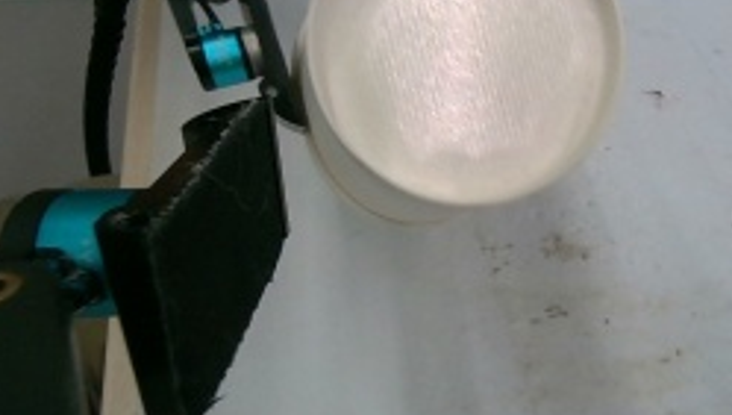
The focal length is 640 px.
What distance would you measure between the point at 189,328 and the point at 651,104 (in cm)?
30.2

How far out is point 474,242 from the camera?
27.8 cm

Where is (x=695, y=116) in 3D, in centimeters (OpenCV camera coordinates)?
(17.3, -4.8, 31.4)

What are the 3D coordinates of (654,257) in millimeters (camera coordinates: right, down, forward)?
(127, 22, 269)

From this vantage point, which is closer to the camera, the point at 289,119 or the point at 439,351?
the point at 289,119

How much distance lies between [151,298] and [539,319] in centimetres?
20.6

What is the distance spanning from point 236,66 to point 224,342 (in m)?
0.101

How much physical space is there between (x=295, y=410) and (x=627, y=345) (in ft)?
0.430

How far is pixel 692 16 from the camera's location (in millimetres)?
359

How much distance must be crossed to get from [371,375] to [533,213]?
102 mm

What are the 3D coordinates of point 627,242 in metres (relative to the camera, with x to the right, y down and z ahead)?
(0.117, 0.016, 0.274)

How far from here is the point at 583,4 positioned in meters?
0.112

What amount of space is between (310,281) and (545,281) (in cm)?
9.9

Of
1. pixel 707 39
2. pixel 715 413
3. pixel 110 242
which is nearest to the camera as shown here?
pixel 110 242

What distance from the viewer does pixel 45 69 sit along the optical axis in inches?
48.92

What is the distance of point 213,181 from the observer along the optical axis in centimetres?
8.9

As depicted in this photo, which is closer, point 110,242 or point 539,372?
point 110,242

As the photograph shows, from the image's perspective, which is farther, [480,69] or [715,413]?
[715,413]

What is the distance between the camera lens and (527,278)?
0.267 m

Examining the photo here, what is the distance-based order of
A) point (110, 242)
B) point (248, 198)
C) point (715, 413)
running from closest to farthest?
point (110, 242)
point (248, 198)
point (715, 413)

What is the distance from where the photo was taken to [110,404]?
25.0 centimetres

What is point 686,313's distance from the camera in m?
0.253

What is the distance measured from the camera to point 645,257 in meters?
0.269
